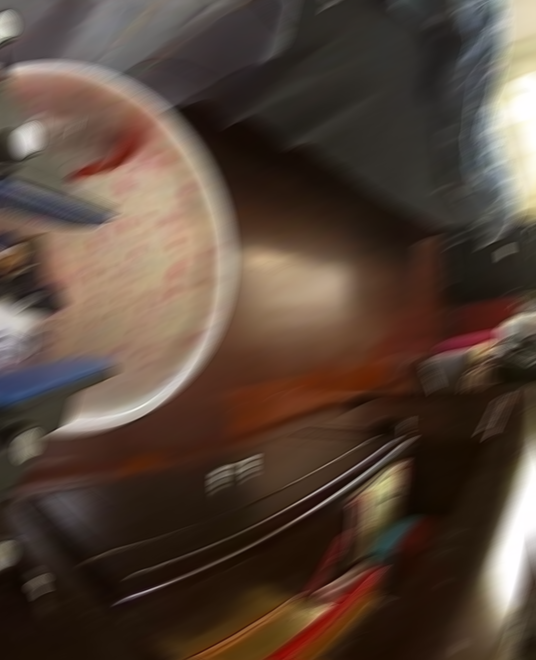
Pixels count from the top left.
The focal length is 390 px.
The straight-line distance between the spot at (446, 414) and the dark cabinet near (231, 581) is 68.1 cm.
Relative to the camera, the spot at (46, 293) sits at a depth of 35.5 cm.
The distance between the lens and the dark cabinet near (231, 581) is 33.7 cm.
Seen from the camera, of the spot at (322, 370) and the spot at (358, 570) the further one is the spot at (322, 370).
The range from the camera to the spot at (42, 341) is 35.8 cm.
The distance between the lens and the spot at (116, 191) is 29.4 cm.
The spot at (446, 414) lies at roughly 84.2 cm from the camera.
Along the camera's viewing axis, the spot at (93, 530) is 36.1 cm out.
